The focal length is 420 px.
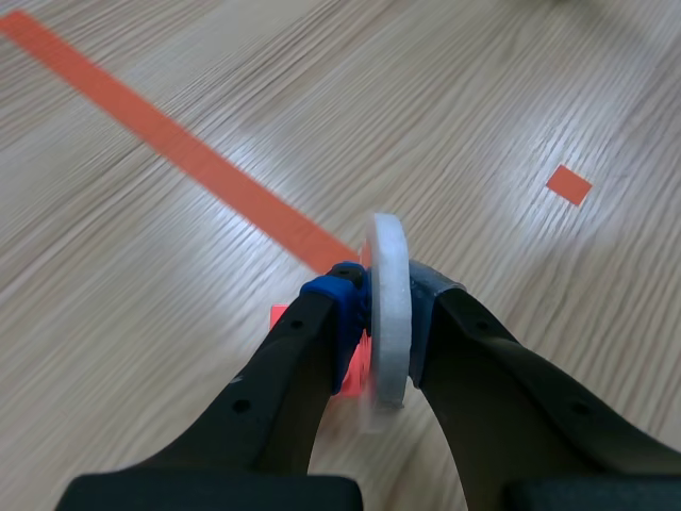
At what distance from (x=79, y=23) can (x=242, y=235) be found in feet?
0.615

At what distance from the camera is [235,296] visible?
19.3cm

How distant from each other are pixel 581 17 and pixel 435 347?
286 millimetres

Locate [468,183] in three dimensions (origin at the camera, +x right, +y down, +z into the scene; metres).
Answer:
(0.067, -0.043, 0.224)

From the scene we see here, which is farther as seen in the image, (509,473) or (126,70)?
(126,70)

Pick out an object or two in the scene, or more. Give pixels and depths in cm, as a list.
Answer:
- white leaf card (385,309): 11.8 cm

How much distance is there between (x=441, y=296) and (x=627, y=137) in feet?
0.661

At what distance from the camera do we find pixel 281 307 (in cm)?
19.0

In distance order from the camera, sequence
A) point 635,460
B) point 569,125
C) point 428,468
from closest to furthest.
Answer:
point 635,460 < point 428,468 < point 569,125

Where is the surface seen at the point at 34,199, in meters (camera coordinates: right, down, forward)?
(-0.156, -0.032, 0.208)

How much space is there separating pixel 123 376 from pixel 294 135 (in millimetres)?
147

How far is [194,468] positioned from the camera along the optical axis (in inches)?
2.61

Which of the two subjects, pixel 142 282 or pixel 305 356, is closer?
pixel 305 356

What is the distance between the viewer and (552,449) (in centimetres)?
7.5

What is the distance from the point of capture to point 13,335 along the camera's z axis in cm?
18.1

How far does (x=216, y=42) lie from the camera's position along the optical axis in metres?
0.258

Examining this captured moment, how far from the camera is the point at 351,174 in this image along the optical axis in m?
0.223

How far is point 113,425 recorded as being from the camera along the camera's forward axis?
0.168 m
